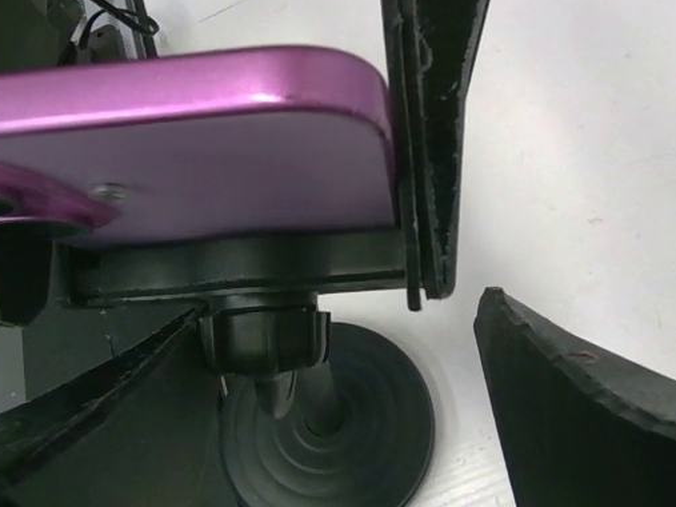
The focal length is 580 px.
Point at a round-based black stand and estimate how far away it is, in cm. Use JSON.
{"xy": [324, 486], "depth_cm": 30.3}
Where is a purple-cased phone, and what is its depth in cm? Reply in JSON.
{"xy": [219, 143], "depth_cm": 6.9}
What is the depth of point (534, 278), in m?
0.323
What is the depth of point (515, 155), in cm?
35.9
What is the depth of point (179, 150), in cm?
7.0
